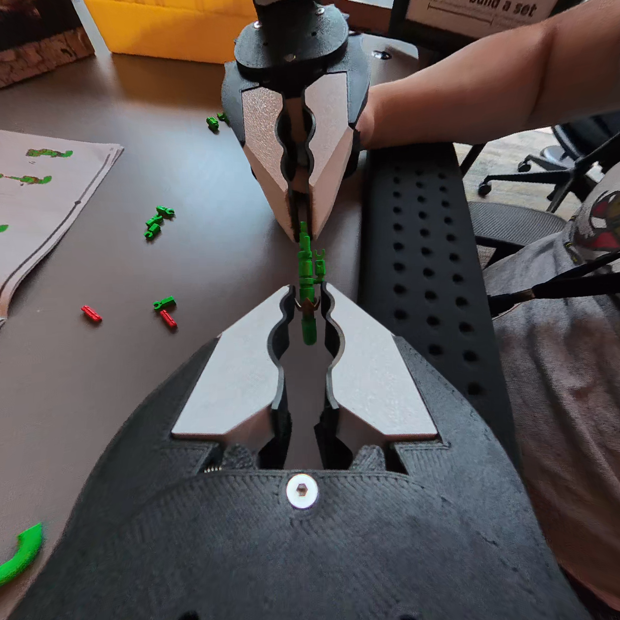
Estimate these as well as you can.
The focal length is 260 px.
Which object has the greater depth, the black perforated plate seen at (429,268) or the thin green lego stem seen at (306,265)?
The black perforated plate
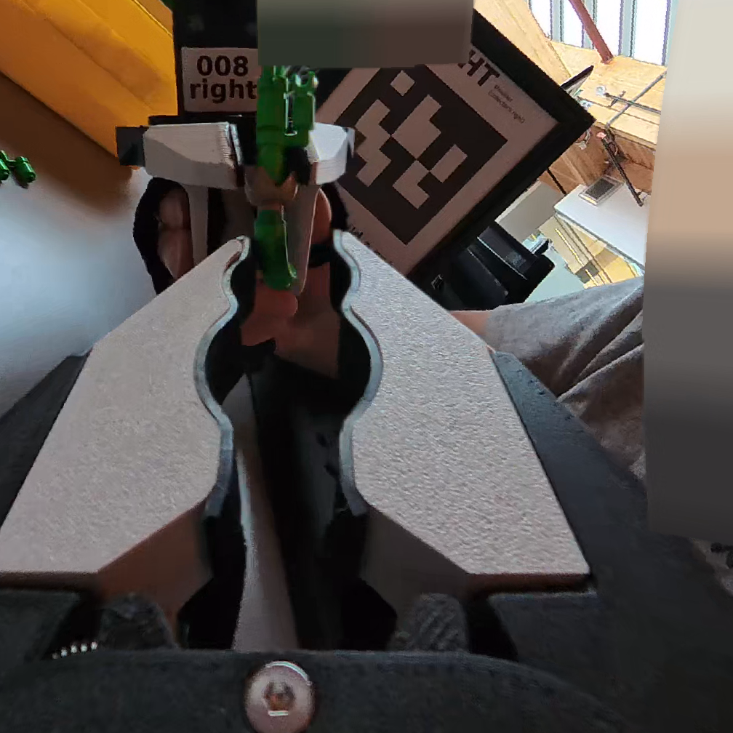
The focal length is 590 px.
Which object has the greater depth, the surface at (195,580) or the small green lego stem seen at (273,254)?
The small green lego stem seen at (273,254)
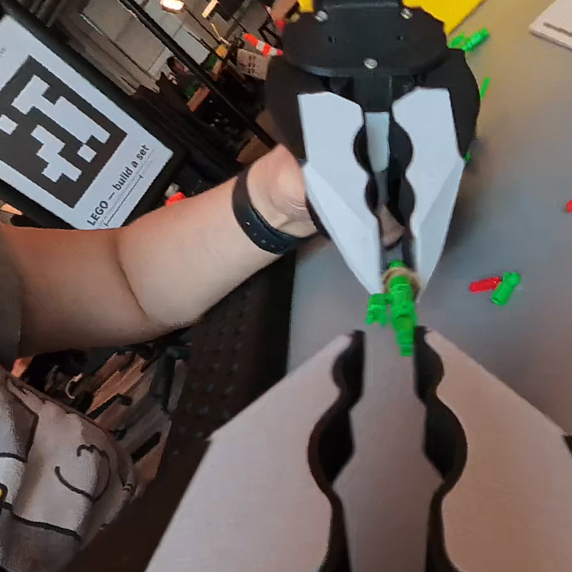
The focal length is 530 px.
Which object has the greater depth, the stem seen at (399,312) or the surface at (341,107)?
The surface at (341,107)
